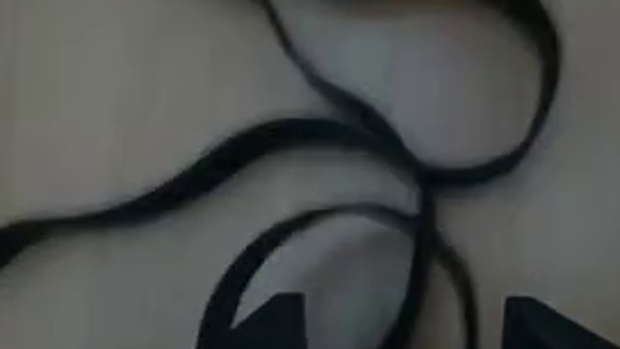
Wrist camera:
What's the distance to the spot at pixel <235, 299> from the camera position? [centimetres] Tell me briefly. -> That's 14.9cm.
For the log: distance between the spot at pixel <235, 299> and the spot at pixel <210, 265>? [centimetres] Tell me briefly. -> Straight line: 0.9cm.
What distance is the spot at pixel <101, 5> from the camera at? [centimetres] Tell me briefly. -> Approximately 17.0cm.
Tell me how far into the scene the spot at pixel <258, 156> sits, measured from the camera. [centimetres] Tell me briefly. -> It's about 15.4cm away.
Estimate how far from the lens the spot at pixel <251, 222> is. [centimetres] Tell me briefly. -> About 15.2cm from the camera.
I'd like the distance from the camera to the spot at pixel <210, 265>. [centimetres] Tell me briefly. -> About 15.2cm.
